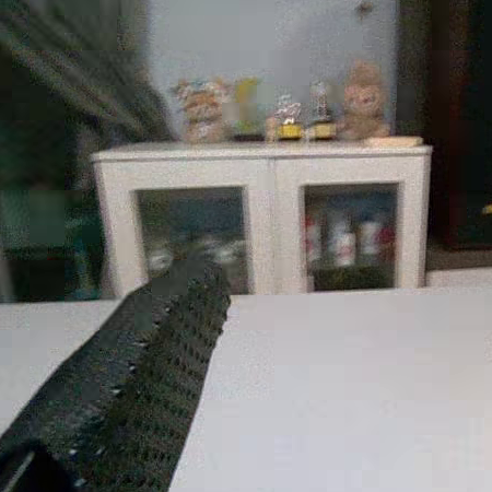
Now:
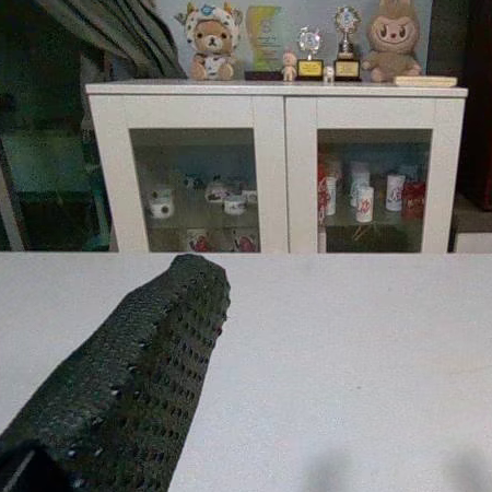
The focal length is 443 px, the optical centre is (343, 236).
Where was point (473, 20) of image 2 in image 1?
[431, 86]
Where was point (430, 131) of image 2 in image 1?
[400, 184]
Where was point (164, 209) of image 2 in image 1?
[161, 260]
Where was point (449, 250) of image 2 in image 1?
[424, 285]
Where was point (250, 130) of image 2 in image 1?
[241, 187]
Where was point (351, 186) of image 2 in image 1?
[331, 233]
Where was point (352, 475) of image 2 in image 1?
[361, 445]
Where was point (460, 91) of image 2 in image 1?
[424, 148]
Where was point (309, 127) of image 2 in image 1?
[294, 183]
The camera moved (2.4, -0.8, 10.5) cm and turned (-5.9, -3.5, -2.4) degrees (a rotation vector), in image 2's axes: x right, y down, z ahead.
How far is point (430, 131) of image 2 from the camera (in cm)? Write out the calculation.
Same point in image 1: (400, 184)
Lens distortion: small
Without the rotation = (400, 184) rotated by (5.9, 3.5, 2.4) degrees = (432, 139)
Disparity in y = 139 - 131 = 8 px, too small to triangulate
Estimated depth ≈ 90.5 cm
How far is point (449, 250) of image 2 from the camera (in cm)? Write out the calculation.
Same point in image 1: (424, 285)
Lens distortion: small
Without the rotation = (424, 285) rotated by (5.9, 3.5, 2.4) degrees = (451, 243)
Disparity in y = 243 - 250 = -7 px, too small to triangulate
Estimated depth ≈ 102.4 cm
